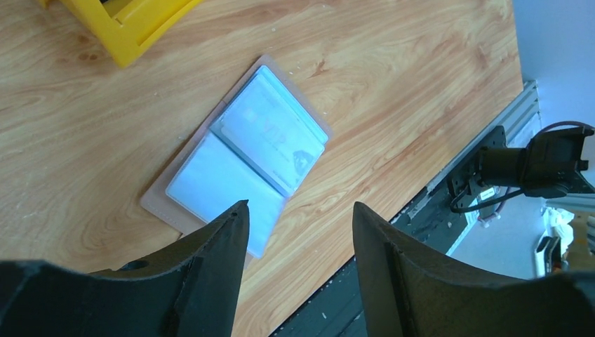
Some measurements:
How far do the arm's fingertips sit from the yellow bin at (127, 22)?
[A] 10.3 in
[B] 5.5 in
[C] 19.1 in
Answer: [B]
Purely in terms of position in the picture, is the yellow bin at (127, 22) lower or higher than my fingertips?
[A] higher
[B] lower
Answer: [A]
